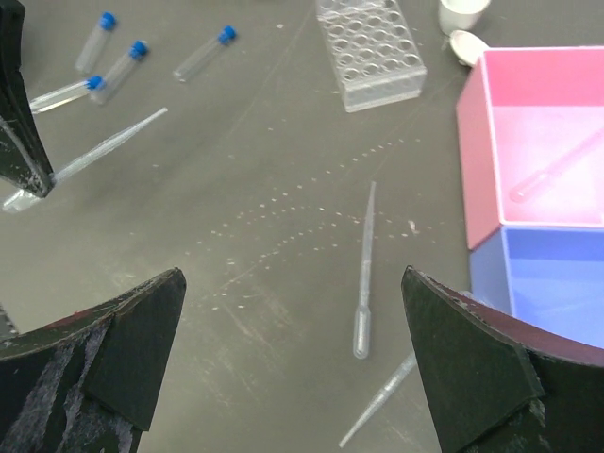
If the image were cropped to keep only x < width / 2, would the part of the pink tray at (531, 103) be cut out?
yes
Would the NumPy slice img[:, :img.shape[1] // 2] include the blue cap at (108, 21)?
yes
